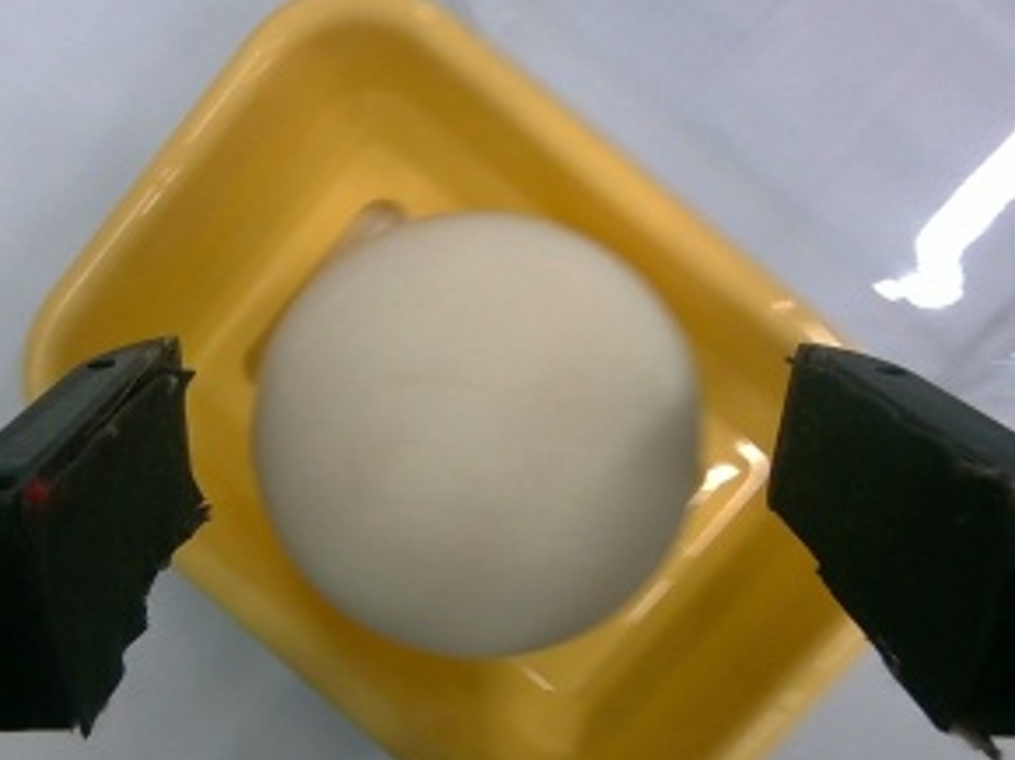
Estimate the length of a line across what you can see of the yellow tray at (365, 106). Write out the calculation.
Physical size ≈ 12.9 cm
Opposite edges: (152, 163), (806, 701)
Size in pixels = √((806 - 152)² + (701 - 163)²) = 847 px
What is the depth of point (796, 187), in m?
0.145
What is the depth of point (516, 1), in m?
0.148
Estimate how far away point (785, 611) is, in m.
0.124
